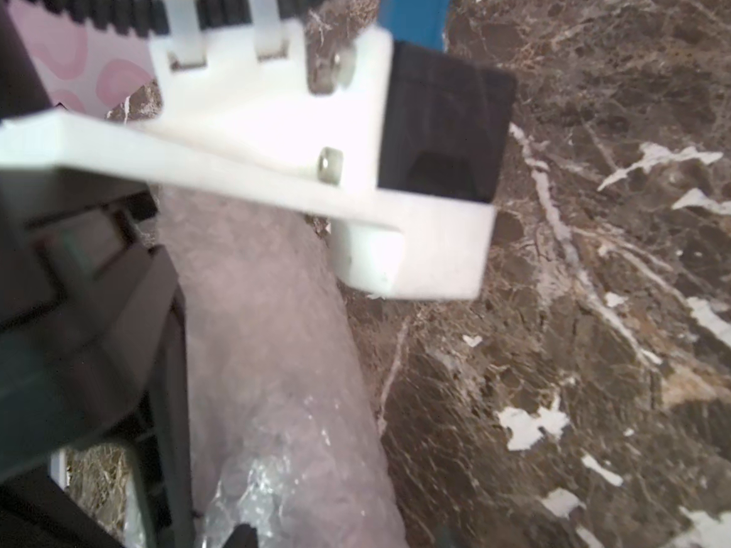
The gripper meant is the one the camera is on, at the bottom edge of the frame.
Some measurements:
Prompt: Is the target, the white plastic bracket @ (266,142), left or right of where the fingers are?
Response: Left.

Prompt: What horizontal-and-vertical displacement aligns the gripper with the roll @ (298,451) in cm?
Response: Left by 1.2 centimetres, up by 0.4 centimetres.

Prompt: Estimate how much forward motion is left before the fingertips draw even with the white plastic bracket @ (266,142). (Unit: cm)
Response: 2.5 centimetres.

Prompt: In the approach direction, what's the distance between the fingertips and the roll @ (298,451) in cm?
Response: 2.3 centimetres.

